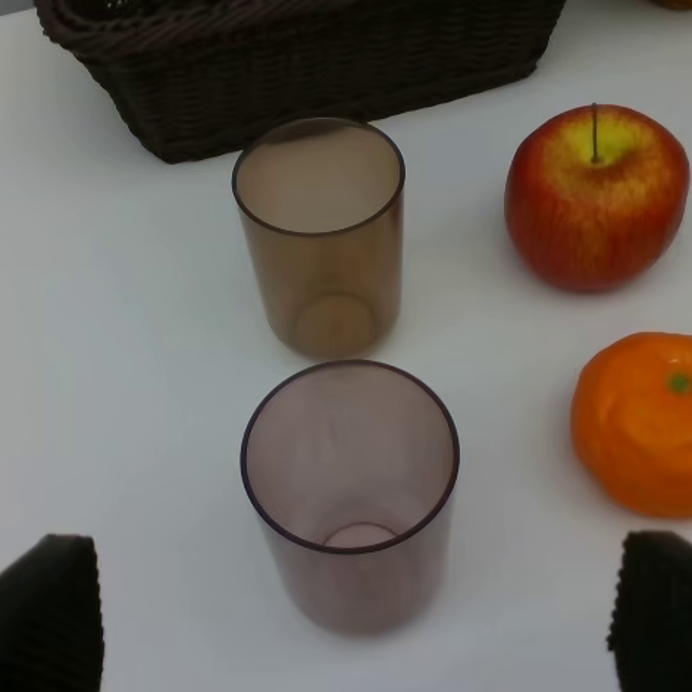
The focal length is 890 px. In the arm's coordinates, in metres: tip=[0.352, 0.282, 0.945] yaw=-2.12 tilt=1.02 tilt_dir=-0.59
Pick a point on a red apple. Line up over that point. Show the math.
Red apple: pixel (594, 197)
Spot straight below the gripper: below the picture
Error right in the picture ≈ 0.127 m
Error up in the picture ≈ 0.239 m
Picture right, in the arm's axes = (cos(yaw), sin(yaw)) = (cos(-2.12), sin(-2.12)) = (-0.522, -0.853)
Picture up, in the arm's axes = (-sin(yaw), cos(yaw)) = (0.853, -0.522)
Move = error right × picture right + error up × picture up = 0.127 × (-0.522, -0.853) + 0.239 × (0.853, -0.522) = (0.138, -0.233) m
Goal = tip + move = (0.352, 0.282) + (0.138, -0.233) = (0.490, 0.049) m
Distance to move = √(0.138² + (-0.233)²) = 0.271 m
Already lined up (within 0.02 m)? 0.271 ≥ 0.02, so no
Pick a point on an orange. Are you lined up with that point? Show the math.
Orange: pixel (672, 422)
Spot straight below the gripper: below the picture
Error right in the picture ≈ 0.142 m
Error up in the picture ≈ 0.130 m
Picture right, in the arm's axes = (cos(yaw), sin(yaw)) = (cos(-2.12), sin(-2.12)) = (-0.522, -0.853)
Picture up, in the arm's axes = (-sin(yaw), cos(yaw)) = (0.853, -0.522)
Move = error right × picture right + error up × picture up = 0.142 × (-0.522, -0.853) + 0.130 × (0.853, -0.522) = (0.037, -0.189) m
Goal = tip + move = (0.352, 0.282) + (0.037, -0.189) = (0.389, 0.093) m
Distance to move = √(0.037² + (-0.189)²) = 0.193 m
Lined up (within 0.02 m)? 0.193 ≥ 0.02, so no
